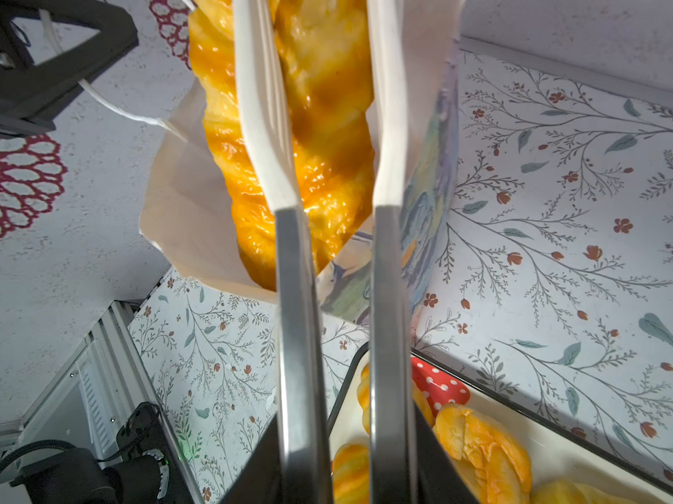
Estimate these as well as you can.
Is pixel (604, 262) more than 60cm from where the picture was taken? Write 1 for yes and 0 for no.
0
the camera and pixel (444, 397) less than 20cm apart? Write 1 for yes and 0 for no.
0
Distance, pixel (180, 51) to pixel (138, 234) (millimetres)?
Looks like 308mm.
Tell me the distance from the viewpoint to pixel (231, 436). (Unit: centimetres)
It's roughly 39.7cm from the lens.
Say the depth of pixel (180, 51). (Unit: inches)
I'd say 17.0in.
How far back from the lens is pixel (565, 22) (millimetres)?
The camera is 343mm from pixel (565, 22).
